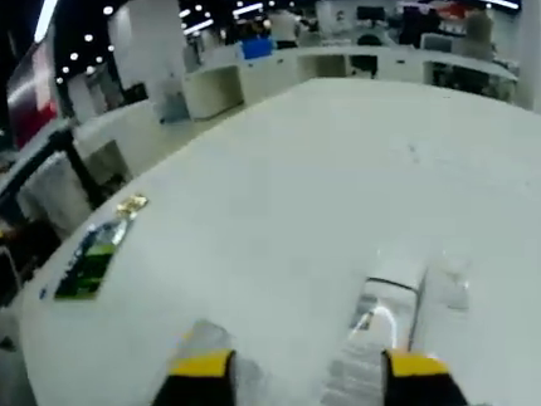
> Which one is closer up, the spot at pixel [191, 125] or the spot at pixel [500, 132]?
The spot at pixel [500, 132].
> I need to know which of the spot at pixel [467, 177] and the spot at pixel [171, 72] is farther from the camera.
The spot at pixel [171, 72].
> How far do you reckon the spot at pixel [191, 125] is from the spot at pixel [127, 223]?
~342.2 cm.
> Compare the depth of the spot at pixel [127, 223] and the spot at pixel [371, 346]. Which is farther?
The spot at pixel [127, 223].
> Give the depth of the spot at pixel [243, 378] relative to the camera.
~13.3 cm.
